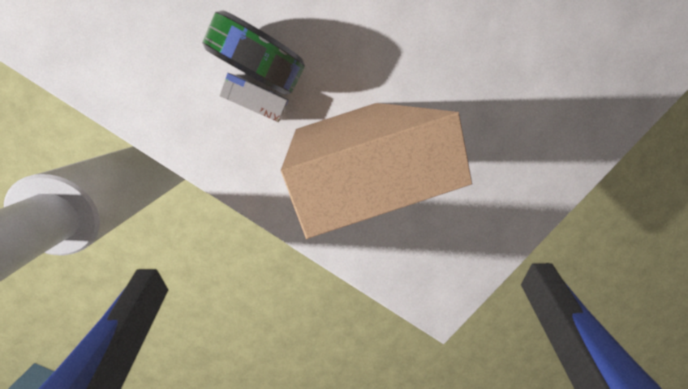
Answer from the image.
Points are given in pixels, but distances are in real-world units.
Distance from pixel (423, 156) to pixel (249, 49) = 17.2 cm
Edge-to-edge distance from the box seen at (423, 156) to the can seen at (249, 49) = 3.5 cm
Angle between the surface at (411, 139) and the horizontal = 0°
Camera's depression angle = 72°
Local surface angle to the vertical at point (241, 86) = 90°
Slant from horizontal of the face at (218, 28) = 41°
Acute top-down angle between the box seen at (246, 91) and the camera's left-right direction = 25°
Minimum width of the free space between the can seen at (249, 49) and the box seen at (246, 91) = 0.4 cm
